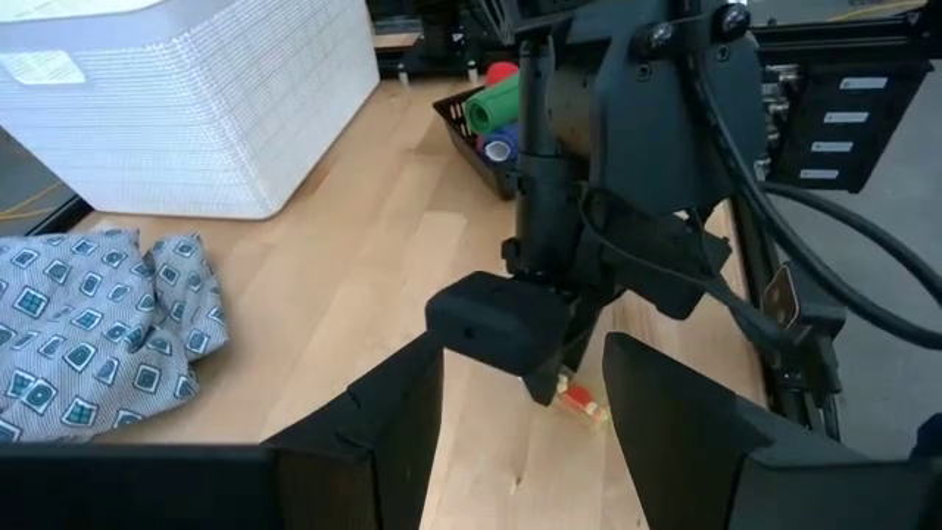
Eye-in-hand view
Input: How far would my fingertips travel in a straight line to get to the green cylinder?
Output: 390 millimetres
